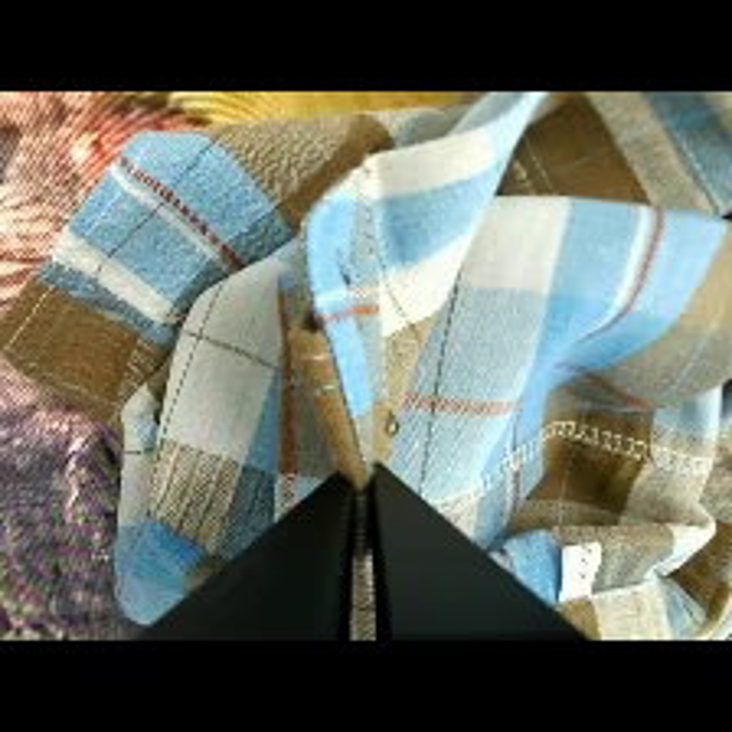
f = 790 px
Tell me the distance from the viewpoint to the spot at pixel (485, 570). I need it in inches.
5.1in
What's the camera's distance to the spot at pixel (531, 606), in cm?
12.2cm
